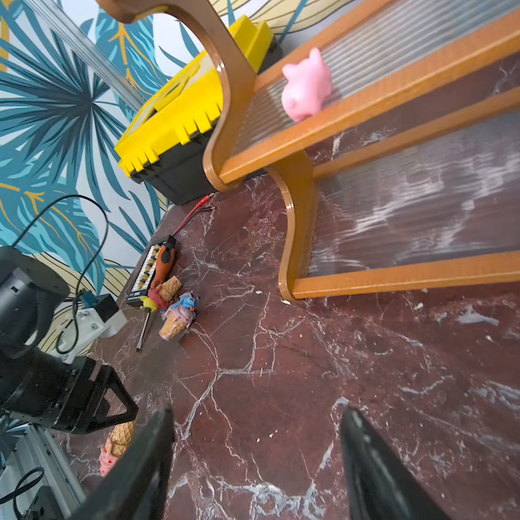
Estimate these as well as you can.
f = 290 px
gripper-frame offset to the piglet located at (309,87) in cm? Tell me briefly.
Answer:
3.6 cm to the right, 9.5 cm up and 16.8 cm forward, gripper frame.
